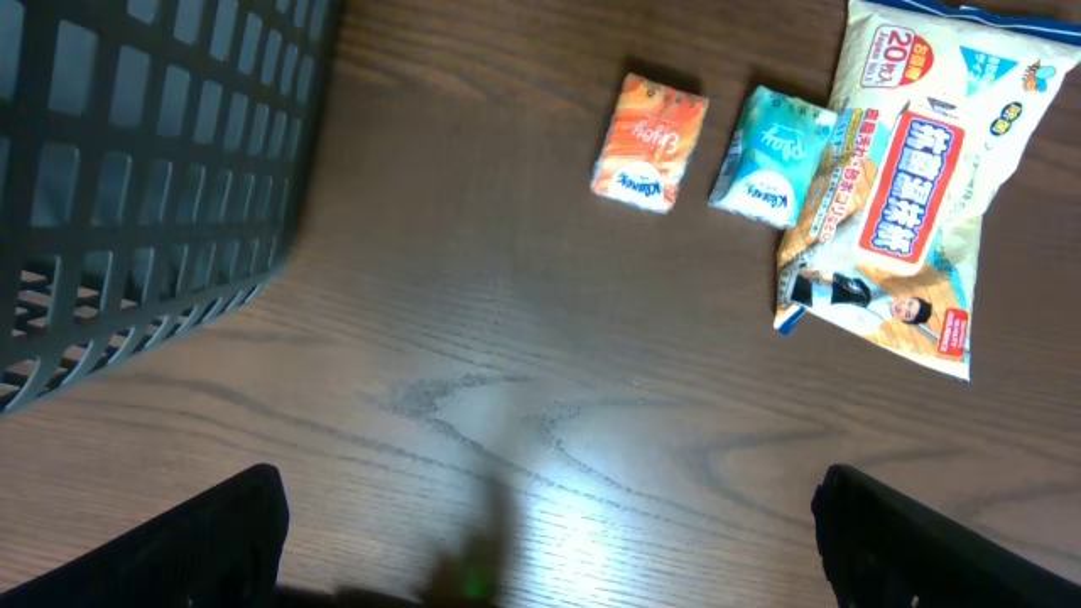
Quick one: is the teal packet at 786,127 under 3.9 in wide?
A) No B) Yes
B
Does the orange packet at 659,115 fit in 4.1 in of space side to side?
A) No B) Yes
B
